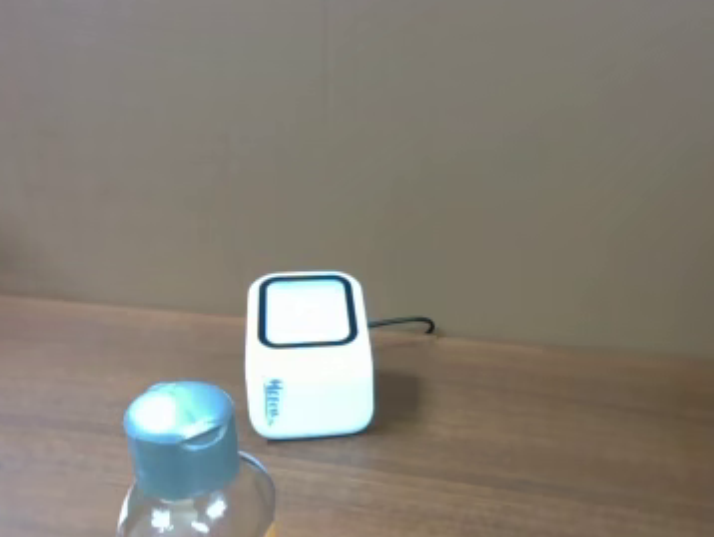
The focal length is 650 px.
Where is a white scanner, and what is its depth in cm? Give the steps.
Pixel: (312, 384)
Edge pixels: (246, 355), (371, 355)
Size in the image = 371 - 246 = 125 px
Real size ≈ 8.8 cm
Distance = focal length · real size / size in the image = 650 · 8.8 / 125 = 45.8 cm
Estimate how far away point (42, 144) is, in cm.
63.1
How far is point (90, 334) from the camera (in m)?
0.625
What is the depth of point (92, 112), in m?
0.608
